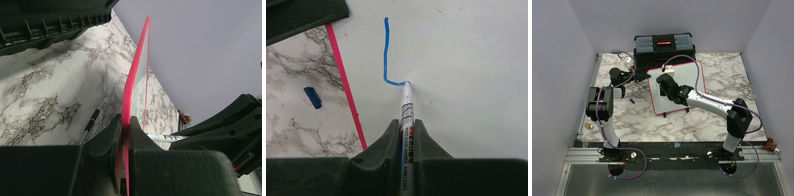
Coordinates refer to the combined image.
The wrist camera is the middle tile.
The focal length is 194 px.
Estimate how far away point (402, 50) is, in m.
0.191
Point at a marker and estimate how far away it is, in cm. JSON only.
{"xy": [406, 105], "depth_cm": 15.2}
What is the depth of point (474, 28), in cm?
18.1
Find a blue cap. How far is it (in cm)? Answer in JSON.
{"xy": [312, 98], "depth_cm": 32.7}
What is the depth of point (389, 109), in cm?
22.0
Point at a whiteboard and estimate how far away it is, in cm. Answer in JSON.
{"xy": [479, 78], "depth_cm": 20.0}
